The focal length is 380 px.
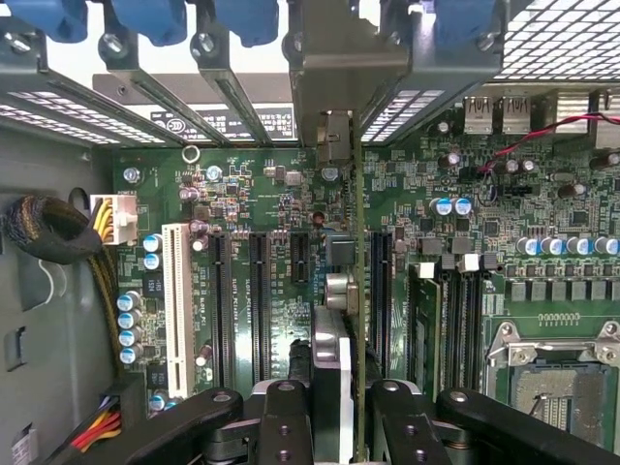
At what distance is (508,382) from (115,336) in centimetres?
20.7

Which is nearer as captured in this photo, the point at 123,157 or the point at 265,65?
the point at 265,65

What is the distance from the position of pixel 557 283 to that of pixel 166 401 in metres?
0.208

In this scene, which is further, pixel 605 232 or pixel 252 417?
pixel 605 232

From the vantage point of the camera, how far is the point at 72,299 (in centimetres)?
17.0

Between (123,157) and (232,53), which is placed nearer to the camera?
(232,53)

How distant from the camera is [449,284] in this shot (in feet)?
0.628

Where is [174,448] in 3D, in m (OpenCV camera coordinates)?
(-0.029, 0.046, 0.083)

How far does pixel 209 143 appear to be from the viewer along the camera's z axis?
187mm

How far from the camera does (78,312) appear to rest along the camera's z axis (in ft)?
0.572

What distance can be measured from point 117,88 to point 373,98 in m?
0.069

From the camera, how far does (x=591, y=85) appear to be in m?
0.156

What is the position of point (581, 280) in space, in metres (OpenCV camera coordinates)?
(0.140, 0.022, 0.193)

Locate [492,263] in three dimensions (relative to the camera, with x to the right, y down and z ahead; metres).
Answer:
(0.085, 0.013, 0.177)

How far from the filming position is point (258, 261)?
18.9 centimetres

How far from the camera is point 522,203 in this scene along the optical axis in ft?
0.635

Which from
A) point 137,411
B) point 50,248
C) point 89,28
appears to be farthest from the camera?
point 137,411

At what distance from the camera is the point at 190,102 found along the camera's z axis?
0.115 meters

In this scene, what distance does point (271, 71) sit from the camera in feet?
0.294

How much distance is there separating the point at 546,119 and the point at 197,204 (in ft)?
0.553

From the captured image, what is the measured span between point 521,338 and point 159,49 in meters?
0.208

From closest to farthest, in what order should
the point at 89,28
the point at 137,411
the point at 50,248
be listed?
the point at 89,28, the point at 50,248, the point at 137,411

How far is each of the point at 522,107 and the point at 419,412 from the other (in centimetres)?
15.0
